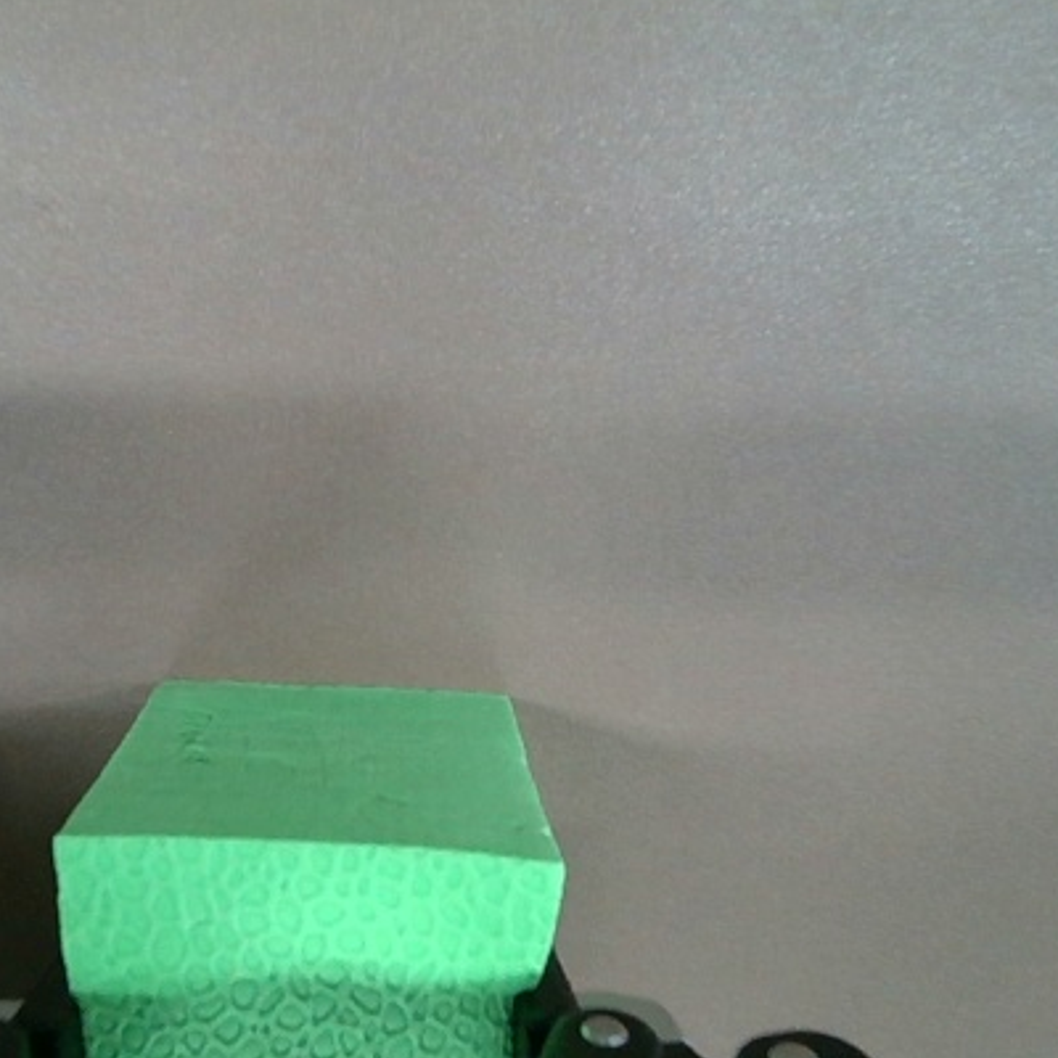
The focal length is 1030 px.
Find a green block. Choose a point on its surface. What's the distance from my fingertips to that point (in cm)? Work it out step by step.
Where the fingertips would meet: at (314, 937), depth ≈ 16.4 cm
Green block: at (313, 876), depth ≈ 11.8 cm
Forward = object depth - fingertip depth = 11.8 - 16.4 = -4.6 cm
Right of the fingertips ≈ 0.3 cm
Down from the fingertips ≈ -2.4 cm
Straight-line distance = √(forward² + right² + down²) = √((-4.6)² + 0.3² + (-2.4)²) = 5.2 cm
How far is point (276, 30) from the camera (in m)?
0.151
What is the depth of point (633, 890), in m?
0.182
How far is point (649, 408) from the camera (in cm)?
16.3
